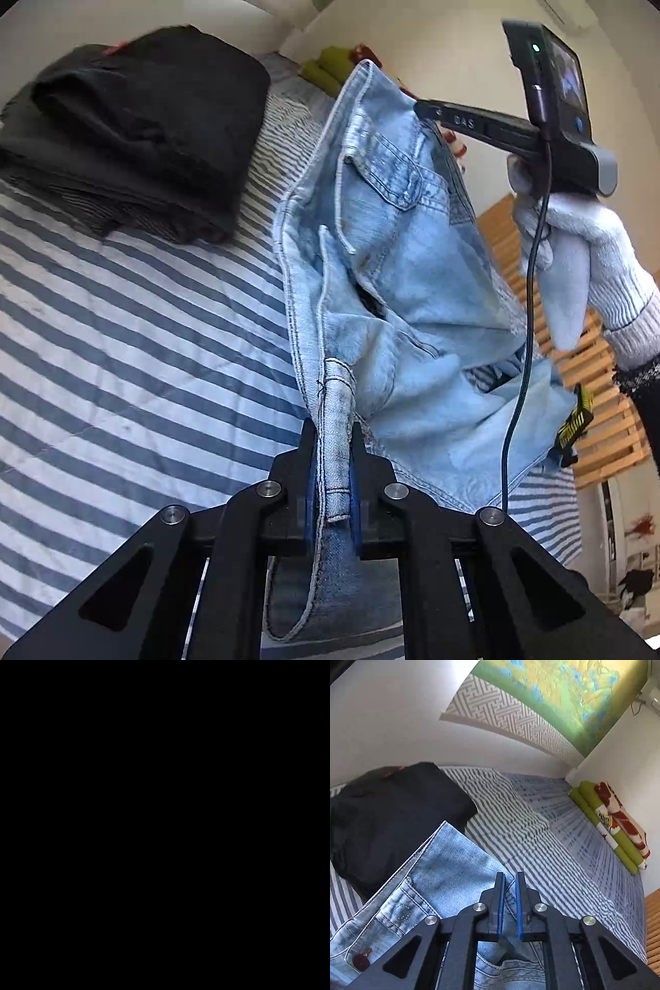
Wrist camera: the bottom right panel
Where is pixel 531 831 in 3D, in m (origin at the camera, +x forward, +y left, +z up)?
(0.505, -0.119, -0.022)

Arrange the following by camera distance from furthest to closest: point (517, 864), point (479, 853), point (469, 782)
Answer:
point (469, 782) → point (517, 864) → point (479, 853)

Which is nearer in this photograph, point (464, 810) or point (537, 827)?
point (464, 810)

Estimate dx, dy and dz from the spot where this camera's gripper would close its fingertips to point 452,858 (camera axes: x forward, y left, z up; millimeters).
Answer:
(39, 58, 10)

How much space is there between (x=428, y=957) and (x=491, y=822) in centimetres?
40.7

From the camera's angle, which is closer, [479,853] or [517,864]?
[479,853]

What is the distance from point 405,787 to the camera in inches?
9.04

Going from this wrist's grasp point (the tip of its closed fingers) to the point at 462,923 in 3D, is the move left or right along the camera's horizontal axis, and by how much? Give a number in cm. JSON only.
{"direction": "left", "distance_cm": 2.8}

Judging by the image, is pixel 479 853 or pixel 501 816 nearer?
pixel 479 853

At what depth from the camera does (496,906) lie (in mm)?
80

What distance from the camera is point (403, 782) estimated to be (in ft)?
0.76

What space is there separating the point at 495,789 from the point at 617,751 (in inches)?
46.24

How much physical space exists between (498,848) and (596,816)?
812mm

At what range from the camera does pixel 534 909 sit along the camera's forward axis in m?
0.07

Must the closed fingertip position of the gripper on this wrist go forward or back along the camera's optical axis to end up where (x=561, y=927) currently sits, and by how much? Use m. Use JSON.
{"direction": "back", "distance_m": 0.069}

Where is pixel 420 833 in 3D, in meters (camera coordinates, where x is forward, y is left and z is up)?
(0.202, 0.104, -0.010)

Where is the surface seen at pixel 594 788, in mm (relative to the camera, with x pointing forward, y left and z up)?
(854, -640, 254)

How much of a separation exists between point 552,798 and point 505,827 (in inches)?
19.35

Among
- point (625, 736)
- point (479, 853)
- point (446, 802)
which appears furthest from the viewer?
point (625, 736)

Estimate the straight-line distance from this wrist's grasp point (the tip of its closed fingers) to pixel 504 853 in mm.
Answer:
264

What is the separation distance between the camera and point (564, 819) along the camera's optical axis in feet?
2.34

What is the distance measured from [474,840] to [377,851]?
0.778 feet

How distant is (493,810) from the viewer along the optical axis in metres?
0.48

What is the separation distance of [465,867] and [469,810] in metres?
0.12

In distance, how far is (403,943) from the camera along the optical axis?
0.05m

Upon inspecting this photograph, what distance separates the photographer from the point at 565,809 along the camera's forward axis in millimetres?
829

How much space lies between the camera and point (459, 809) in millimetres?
250
